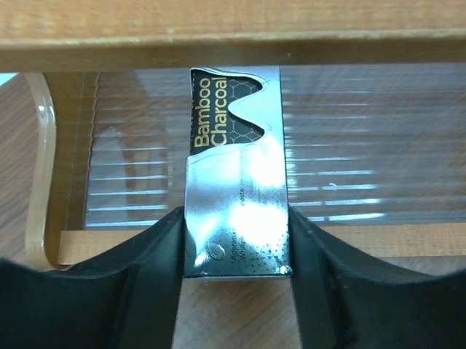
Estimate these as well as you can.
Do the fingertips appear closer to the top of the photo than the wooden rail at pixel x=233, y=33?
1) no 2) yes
1)
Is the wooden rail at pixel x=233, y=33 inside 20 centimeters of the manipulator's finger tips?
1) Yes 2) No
1)
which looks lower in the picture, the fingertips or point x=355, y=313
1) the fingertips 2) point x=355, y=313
2)
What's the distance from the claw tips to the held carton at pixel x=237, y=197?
0.021 meters.
